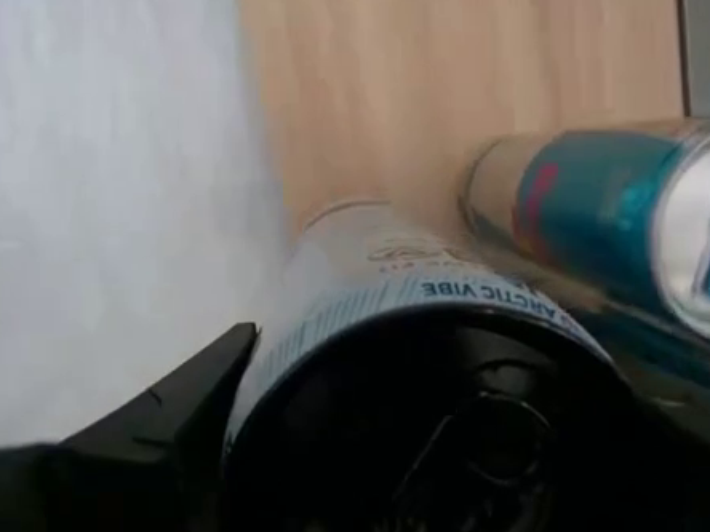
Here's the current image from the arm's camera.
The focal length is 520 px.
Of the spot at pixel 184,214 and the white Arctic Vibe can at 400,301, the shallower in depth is the white Arctic Vibe can at 400,301.
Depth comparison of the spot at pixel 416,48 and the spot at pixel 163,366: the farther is the spot at pixel 163,366.
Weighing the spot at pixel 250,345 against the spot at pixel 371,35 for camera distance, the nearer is the spot at pixel 250,345.
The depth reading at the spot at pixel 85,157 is 27 cm.
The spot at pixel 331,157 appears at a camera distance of 23 cm.
